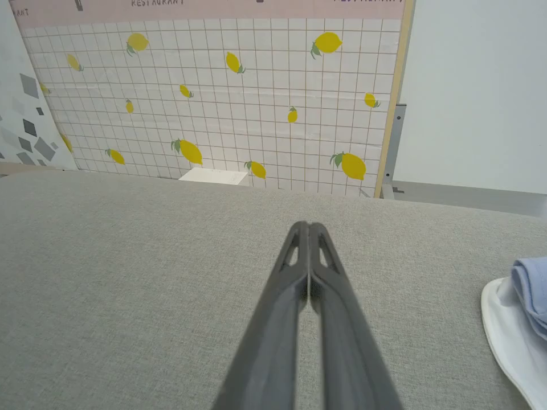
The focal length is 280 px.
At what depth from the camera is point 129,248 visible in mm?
345

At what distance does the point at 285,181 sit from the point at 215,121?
0.32 meters

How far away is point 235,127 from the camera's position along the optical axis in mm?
962

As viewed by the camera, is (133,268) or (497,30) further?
(497,30)

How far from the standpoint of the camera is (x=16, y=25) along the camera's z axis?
39.21 inches

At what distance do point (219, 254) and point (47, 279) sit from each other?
0.18 metres

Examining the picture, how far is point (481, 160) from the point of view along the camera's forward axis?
93.0 centimetres

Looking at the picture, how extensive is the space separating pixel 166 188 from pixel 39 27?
97.5cm

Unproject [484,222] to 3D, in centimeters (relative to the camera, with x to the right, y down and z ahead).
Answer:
(29.6, 2.5, 36.9)

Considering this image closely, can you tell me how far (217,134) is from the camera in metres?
1.00

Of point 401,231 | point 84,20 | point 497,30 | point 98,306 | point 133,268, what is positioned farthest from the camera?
point 84,20

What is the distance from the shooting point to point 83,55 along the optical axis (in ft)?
3.23

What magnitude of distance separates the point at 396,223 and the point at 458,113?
2.467ft

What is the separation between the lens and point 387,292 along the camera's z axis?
267 millimetres

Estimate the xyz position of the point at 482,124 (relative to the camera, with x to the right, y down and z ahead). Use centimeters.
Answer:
(69.7, -26.9, 87.0)

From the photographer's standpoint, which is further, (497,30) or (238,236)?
(497,30)

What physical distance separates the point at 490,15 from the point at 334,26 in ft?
1.50

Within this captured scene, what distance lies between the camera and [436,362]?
207mm

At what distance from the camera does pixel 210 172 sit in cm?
106.6

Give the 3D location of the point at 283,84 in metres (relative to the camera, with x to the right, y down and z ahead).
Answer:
(0.032, -0.362, 0.844)

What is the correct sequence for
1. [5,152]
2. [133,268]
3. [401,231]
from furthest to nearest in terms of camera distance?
1. [5,152]
2. [401,231]
3. [133,268]

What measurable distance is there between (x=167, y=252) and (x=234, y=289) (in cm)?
10.3

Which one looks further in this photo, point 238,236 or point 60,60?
point 60,60
